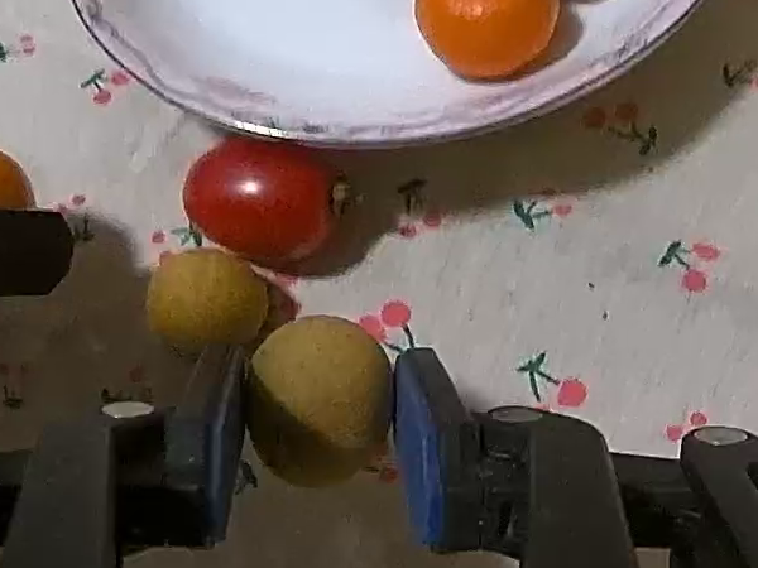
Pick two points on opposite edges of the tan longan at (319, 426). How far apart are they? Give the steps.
Real span ≈ 2.6 cm
Edges: (319, 316), (319, 486)
Span in pixels = 486 − 316 = 170 px
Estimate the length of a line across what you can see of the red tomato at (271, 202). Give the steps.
Real span ≈ 3.6 cm
Edges: (188, 170), (332, 227)
Span in pixels = √((332 − 188)² + (227 − 170)²) = 155 px
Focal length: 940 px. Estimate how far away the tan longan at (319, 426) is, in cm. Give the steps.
Depth = focal length × real span / span in pixels = 940 × 2.6 / 170 = 14.4 cm
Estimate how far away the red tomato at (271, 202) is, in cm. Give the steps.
Depth = focal length × real span / span in pixels = 940 × 3.6 / 155 = 21.8 cm
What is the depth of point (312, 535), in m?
0.189
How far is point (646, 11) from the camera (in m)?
0.203
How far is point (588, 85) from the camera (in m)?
0.188
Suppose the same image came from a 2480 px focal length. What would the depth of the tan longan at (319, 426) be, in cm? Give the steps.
Depth = focal length × real span / span in pixels = 2480 × 2.6 / 170 = 37.9 cm
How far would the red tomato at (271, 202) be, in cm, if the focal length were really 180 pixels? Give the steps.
Depth = focal length × real span / span in pixels = 180 × 3.6 / 155 = 4.2 cm
